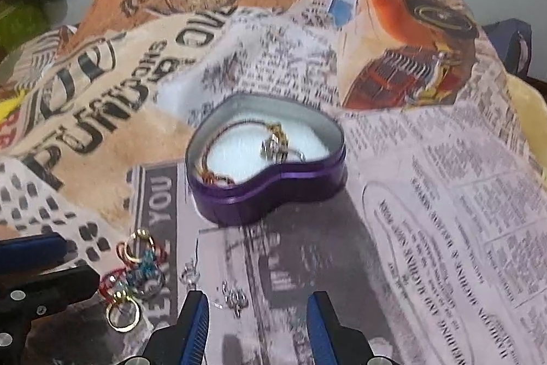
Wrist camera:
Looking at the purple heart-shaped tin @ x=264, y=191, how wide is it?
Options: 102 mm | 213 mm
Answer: 102 mm
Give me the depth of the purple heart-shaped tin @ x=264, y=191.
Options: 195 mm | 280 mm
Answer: 195 mm
